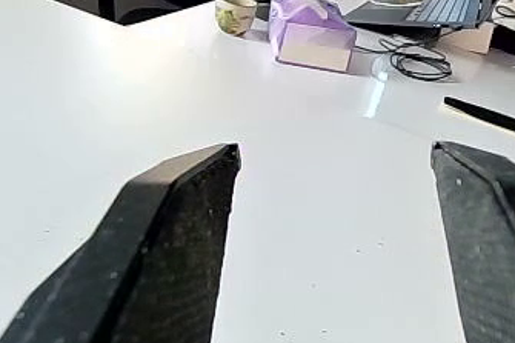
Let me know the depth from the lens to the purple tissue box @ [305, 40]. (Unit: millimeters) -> around 571 millimeters
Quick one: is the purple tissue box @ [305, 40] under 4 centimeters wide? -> no
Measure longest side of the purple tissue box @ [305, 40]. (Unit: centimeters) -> around 10.8 centimeters
